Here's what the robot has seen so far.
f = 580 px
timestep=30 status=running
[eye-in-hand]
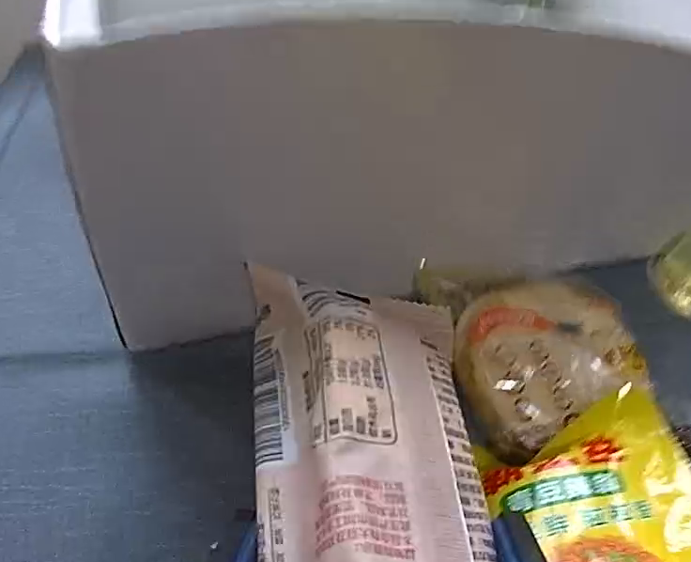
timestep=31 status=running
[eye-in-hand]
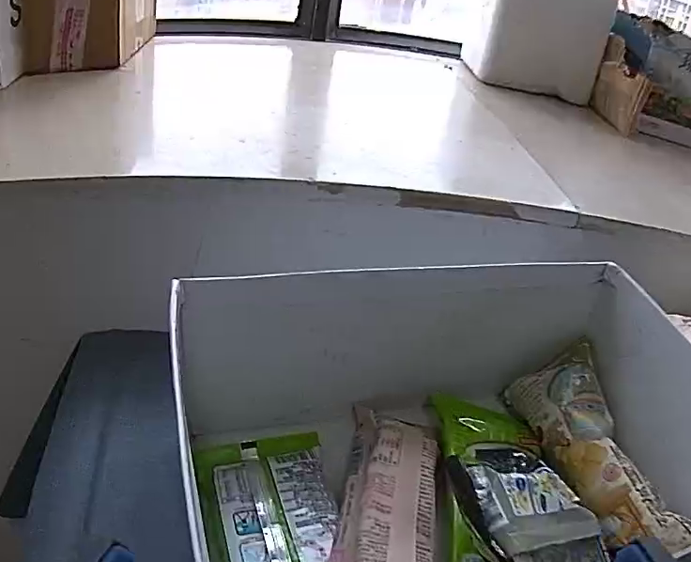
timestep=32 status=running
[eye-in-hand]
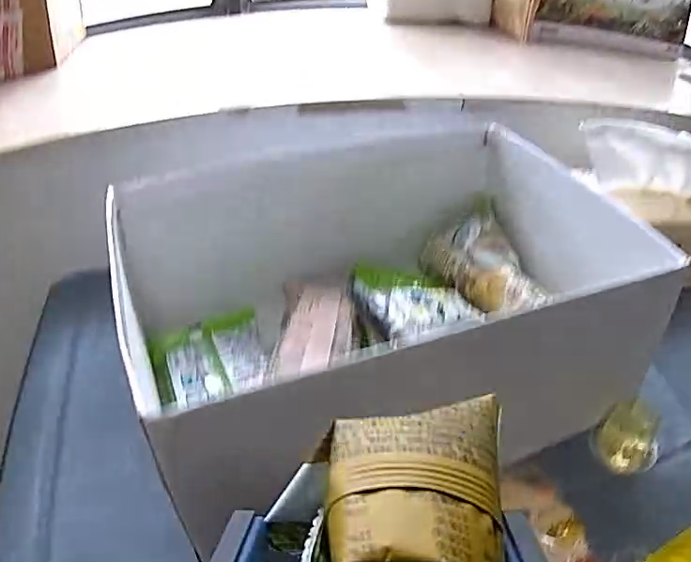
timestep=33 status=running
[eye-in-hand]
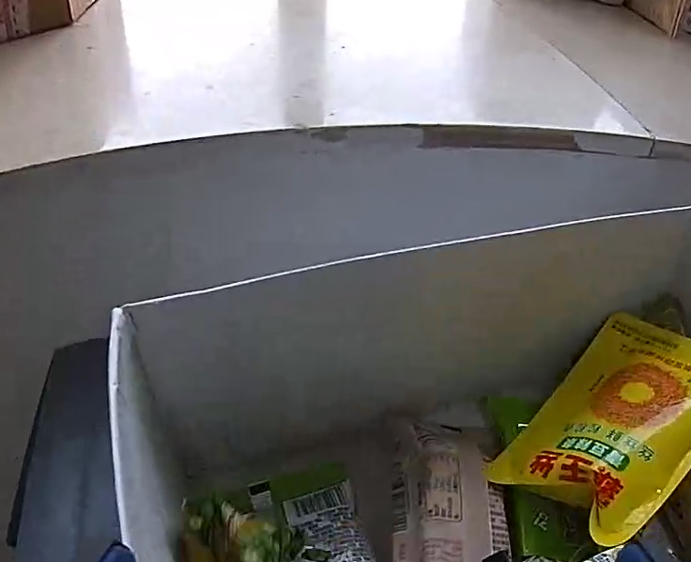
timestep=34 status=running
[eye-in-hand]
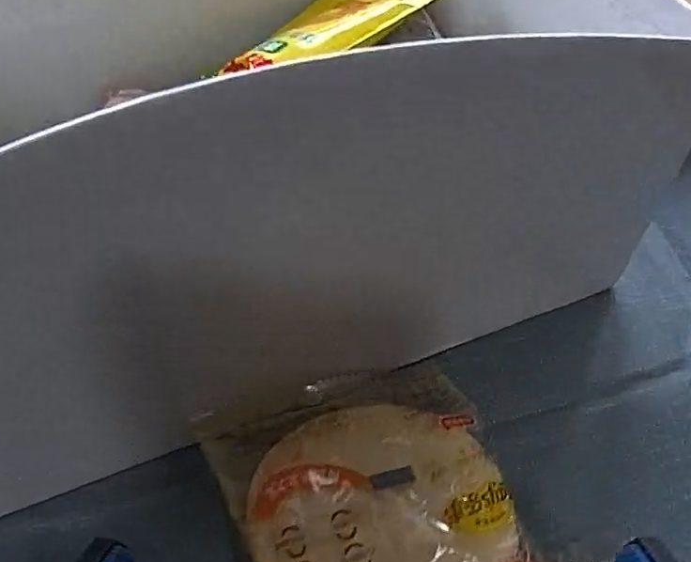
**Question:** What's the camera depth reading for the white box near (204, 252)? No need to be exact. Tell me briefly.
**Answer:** Looks like 117 millimeters.

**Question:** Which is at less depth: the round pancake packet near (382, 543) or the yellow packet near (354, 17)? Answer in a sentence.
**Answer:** It looks like the round pancake packet is nearer.

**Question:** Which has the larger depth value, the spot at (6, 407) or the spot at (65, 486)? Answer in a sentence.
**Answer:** The spot at (65, 486) is more distant.

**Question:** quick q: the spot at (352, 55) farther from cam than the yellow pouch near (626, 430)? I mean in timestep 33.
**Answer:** yes

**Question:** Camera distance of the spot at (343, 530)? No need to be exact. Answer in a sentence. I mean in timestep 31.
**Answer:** It's about 266 millimeters away.

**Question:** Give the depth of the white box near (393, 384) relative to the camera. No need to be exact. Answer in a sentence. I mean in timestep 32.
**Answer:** Its depth is about 229 millimeters.

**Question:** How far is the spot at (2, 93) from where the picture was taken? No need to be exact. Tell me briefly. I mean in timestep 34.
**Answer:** 244 millimeters, roughly.

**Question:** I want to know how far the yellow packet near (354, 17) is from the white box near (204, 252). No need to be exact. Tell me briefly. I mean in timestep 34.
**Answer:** Looks like 150 millimeters.

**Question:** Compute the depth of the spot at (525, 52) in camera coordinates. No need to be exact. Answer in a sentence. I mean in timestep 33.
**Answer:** Its depth is about 394 millimeters.

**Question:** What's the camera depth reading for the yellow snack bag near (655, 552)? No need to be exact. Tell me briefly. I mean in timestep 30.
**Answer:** Estimated at 123 millimeters.

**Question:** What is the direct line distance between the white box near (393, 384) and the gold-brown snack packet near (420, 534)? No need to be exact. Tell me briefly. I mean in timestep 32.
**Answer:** Estimated: 148 millimeters.

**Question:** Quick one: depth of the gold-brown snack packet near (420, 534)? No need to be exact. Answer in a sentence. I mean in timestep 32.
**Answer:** It's roughly 81 millimeters from the lens.

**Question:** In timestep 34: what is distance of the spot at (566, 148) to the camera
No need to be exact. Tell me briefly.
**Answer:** 141 millimeters, roughly.

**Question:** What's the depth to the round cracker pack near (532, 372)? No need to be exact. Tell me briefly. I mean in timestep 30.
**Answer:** About 185 millimeters.

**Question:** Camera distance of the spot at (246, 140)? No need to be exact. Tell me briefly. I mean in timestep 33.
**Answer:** Looks like 279 millimeters.

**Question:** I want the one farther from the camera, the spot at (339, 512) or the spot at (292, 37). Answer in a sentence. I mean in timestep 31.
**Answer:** My answer is the spot at (292, 37).

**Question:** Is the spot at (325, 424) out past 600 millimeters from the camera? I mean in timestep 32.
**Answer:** no

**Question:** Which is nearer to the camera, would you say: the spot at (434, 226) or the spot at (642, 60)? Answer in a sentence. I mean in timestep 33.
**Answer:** Pretty sure it's the spot at (434, 226).

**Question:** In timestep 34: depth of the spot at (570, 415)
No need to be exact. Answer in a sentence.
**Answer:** It's 185 millimeters away.

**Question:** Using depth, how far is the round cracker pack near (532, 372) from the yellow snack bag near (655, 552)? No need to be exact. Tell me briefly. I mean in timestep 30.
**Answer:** About 75 millimeters.

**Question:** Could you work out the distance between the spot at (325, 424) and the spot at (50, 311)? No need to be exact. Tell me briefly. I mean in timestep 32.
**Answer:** About 324 millimeters, straight-line.

